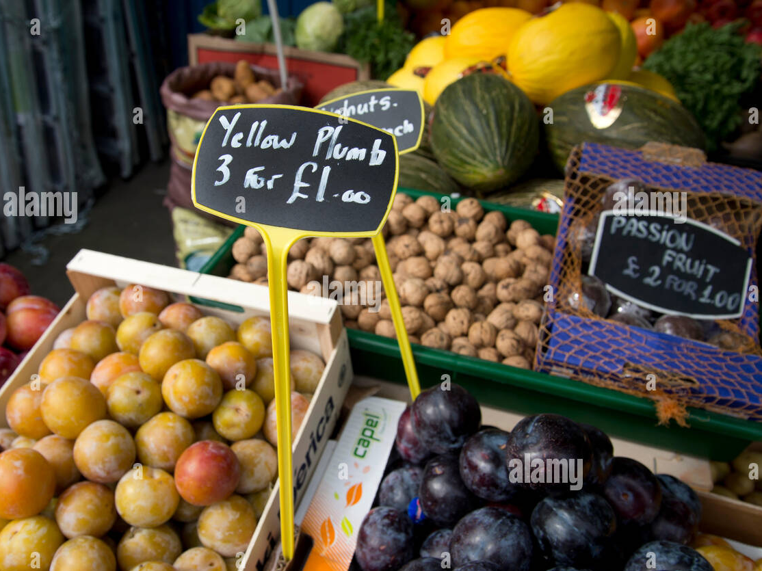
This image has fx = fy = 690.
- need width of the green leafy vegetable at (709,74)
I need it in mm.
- ~201 millimeters
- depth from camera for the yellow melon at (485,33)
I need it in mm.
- ~1145 millimeters
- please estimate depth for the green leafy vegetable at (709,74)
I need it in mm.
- ~1186 millimeters
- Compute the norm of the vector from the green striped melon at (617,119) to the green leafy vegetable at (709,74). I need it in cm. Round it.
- ~35 centimeters
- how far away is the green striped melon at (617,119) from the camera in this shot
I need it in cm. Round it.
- ~98 centimeters
